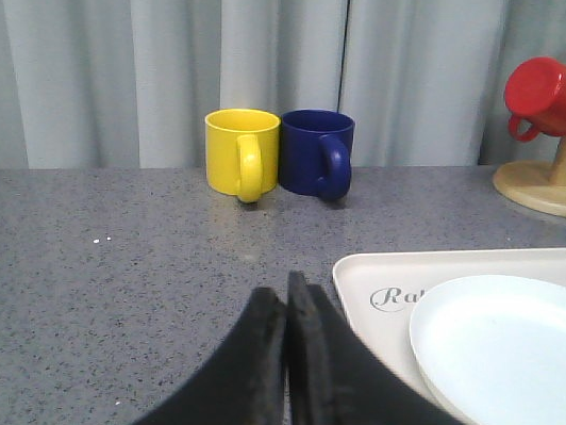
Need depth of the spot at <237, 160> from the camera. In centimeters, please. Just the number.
58

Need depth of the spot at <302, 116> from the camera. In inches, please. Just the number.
26

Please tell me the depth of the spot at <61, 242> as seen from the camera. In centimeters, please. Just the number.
51

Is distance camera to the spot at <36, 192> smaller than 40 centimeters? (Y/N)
N

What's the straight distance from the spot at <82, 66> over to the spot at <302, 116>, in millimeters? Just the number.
273

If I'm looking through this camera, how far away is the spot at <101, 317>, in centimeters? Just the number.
41

